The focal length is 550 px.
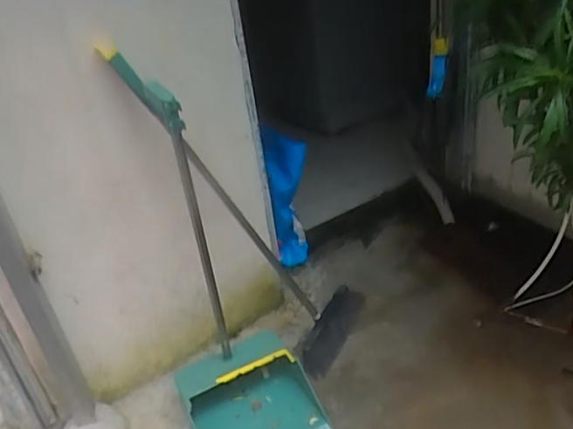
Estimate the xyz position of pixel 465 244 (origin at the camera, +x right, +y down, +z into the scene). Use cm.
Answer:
(52.5, 8.8, 159.4)

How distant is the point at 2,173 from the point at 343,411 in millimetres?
860

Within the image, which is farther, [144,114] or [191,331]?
[191,331]

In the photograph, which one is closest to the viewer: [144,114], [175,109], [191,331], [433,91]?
[175,109]

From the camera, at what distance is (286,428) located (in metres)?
1.116

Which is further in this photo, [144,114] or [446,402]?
[446,402]

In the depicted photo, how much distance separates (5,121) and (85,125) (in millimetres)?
190

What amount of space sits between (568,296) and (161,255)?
0.890m

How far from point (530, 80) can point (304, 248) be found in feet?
2.987

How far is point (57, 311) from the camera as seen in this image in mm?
1111

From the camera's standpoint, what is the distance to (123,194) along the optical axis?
3.370 ft

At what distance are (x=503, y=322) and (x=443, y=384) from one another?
253 millimetres

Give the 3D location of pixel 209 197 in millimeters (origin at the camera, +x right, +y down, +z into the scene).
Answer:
(-153, -34, 1080)

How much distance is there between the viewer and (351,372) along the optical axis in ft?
4.187

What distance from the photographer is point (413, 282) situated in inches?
59.21

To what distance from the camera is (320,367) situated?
1258mm

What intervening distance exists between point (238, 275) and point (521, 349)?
68.0 cm

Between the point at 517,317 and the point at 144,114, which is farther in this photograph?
the point at 517,317

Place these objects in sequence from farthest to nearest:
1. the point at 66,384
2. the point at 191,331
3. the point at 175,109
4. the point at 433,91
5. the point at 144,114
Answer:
the point at 433,91
the point at 191,331
the point at 66,384
the point at 144,114
the point at 175,109

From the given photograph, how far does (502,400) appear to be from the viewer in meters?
1.177

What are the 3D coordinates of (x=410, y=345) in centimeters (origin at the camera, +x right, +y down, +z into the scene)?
(31.2, 33.0, 136.8)

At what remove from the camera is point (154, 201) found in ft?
3.374

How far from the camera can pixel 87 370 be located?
3.781 ft
